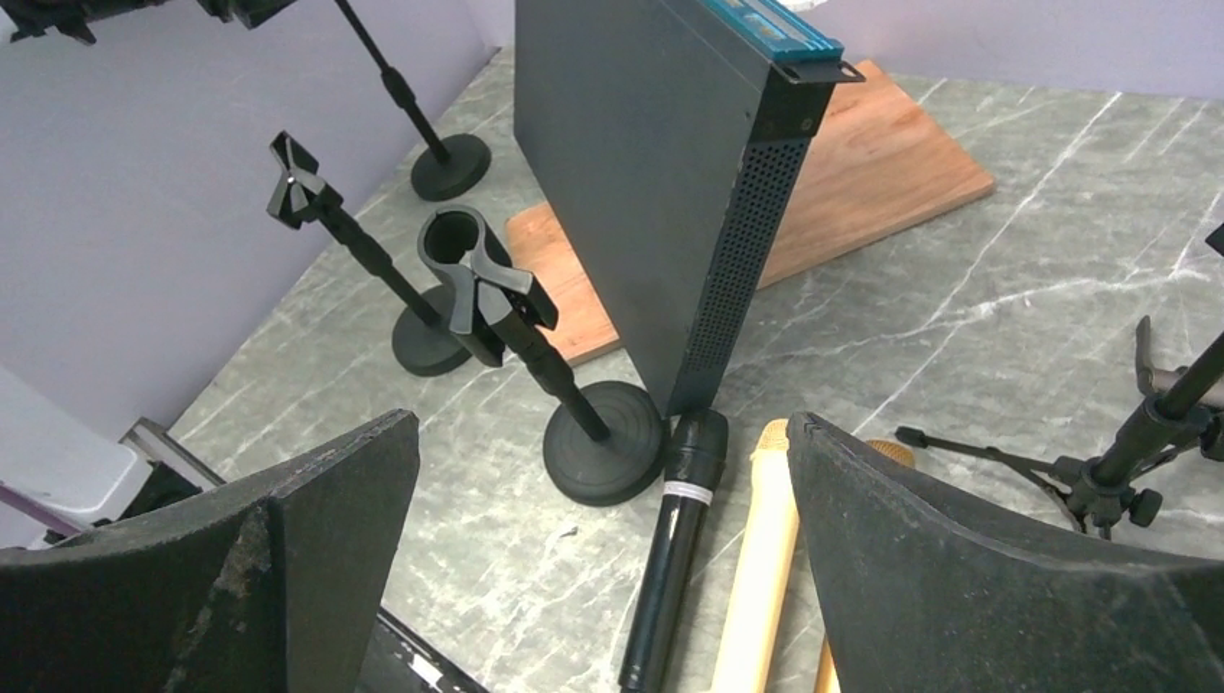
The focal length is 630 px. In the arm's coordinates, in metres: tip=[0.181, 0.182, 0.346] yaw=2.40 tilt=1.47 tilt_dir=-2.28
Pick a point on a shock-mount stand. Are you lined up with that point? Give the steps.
Shock-mount stand: pixel (1171, 426)
Going straight down, the gripper lands at: (767, 637)
Gap right in the image ~ 0.202 m
Gap up in the image ~ 0.056 m
Image right, in the arm's axes = (cos(yaw), sin(yaw)) = (cos(2.40), sin(2.40)) = (-0.737, 0.675)
Image up, in the arm's axes = (-sin(yaw), cos(yaw)) = (-0.675, -0.737)
Move = gap right * image right + gap up * image up = 0.202 * (-0.737, 0.675) + 0.056 * (-0.675, -0.737) = (-0.187, 0.095) m
Target = tip + move = (0.181, 0.182) + (-0.187, 0.095) = (-0.006, 0.277) m
Length of the move = sqrt((-0.187)**2 + 0.095**2) = 0.210 m
Lined up (within 0.02 m)? 0.210 >= 0.02, so no
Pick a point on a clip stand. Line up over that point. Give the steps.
Clip stand: pixel (605, 432)
Going straight down, the gripper lands at: (767, 637)
Gap right in the image ~ -0.111 m
Gap up in the image ~ 0.160 m
Image right, in the arm's axes = (cos(yaw), sin(yaw)) = (cos(2.40), sin(2.40)) = (-0.737, 0.675)
Image up, in the arm's axes = (-sin(yaw), cos(yaw)) = (-0.675, -0.737)
Move = gap right * image right + gap up * image up = -0.111 * (-0.737, 0.675) + 0.160 * (-0.675, -0.737) = (-0.026, -0.193) m
Target = tip + move = (0.181, 0.182) + (-0.026, -0.193) = (0.155, -0.011) m
Length of the move = sqrt((-0.026)**2 + (-0.193)**2) = 0.195 m
Lined up to begin with (within 0.02 m)? 0.195 >= 0.02, so no
